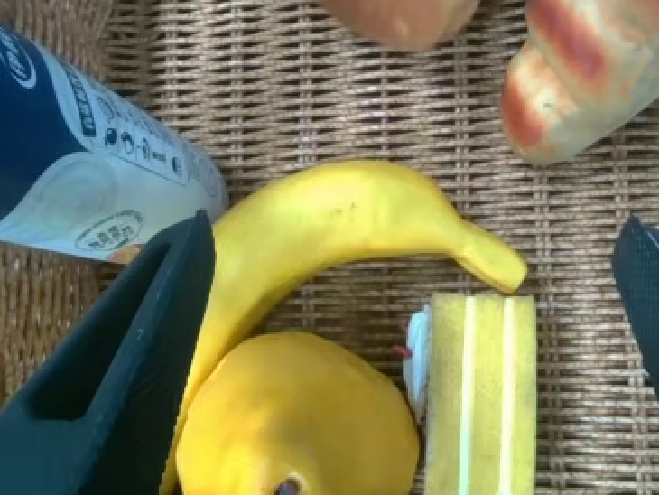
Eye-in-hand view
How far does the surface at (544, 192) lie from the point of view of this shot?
20.5 cm

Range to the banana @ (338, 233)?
18.7 cm

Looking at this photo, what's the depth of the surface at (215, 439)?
14.8 cm

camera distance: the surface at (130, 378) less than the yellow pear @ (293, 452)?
yep

